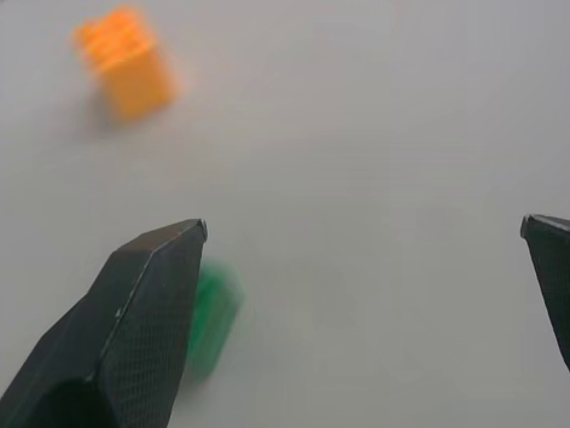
the surface at (208,359) distance from lens (cm) ... 18
farther target (the surface at (122,340), the surface at (179,356)) ... surface at (179,356)
camera-to-surface at (133,269) distance (cm) ... 7
